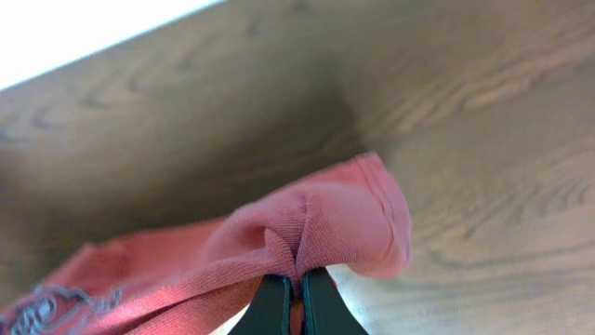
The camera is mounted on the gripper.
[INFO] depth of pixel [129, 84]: 55.3 centimeters.
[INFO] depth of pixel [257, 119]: 50.5 centimeters.
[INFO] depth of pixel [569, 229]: 41.1 centimeters.
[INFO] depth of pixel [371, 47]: 49.4 centimeters.
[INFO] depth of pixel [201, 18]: 55.1 centimeters.
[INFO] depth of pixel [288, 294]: 6.7 centimeters.
